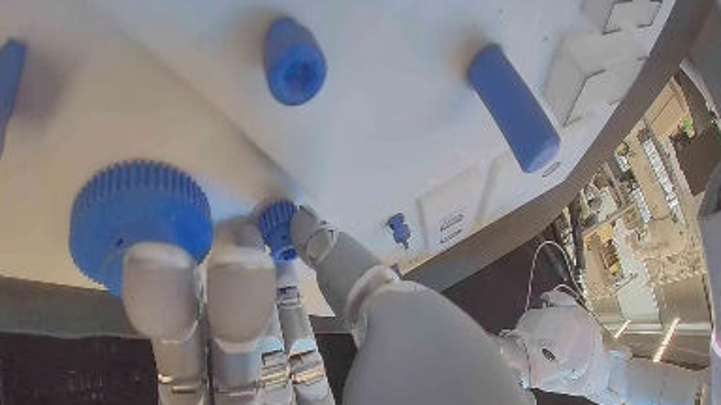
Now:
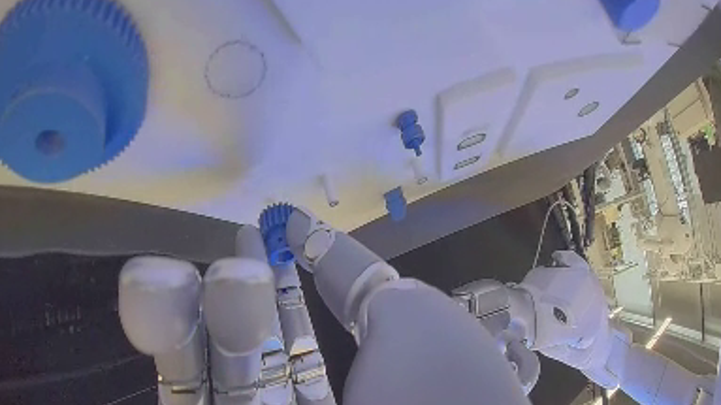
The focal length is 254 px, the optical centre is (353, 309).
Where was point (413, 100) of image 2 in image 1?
[399, 207]
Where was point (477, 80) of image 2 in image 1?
[448, 181]
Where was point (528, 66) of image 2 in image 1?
[489, 158]
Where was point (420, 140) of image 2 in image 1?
[407, 236]
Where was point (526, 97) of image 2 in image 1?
[491, 180]
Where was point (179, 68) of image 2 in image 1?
[230, 215]
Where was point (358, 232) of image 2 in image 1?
hidden
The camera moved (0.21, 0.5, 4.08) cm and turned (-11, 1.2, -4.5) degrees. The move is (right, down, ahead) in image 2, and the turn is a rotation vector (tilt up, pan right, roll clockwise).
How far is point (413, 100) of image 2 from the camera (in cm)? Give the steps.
Same point in image 1: (399, 207)
Lens distortion: too large to triangulate
Estimated depth ≈ 12.5 cm
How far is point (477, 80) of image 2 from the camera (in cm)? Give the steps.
Same point in image 1: (448, 181)
Lens distortion: too large to triangulate
Estimated depth ≈ 11.4 cm
